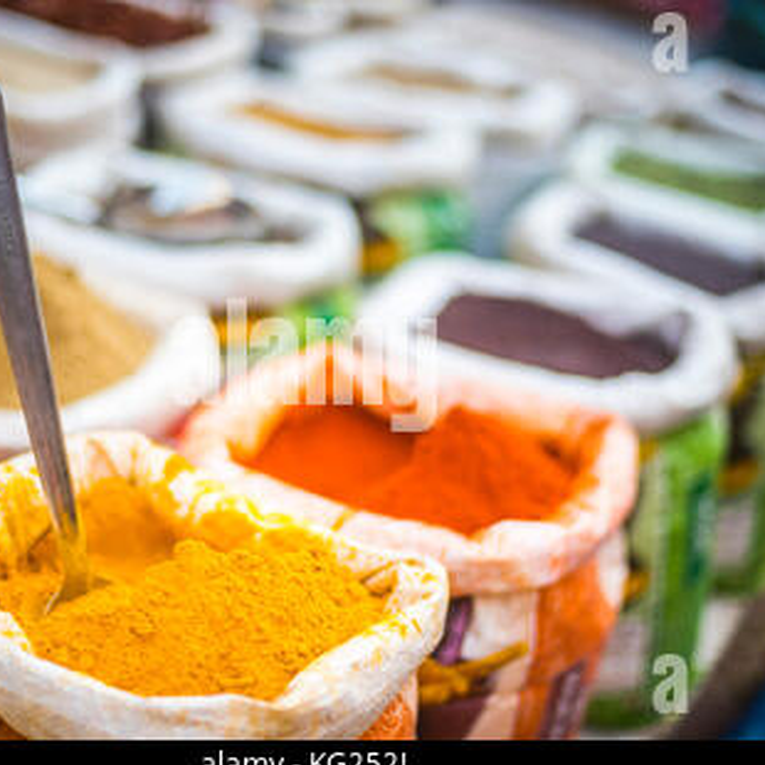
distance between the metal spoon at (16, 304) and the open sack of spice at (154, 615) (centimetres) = 20.7
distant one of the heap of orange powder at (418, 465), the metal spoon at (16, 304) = heap of orange powder
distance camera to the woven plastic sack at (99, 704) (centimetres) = 86.5
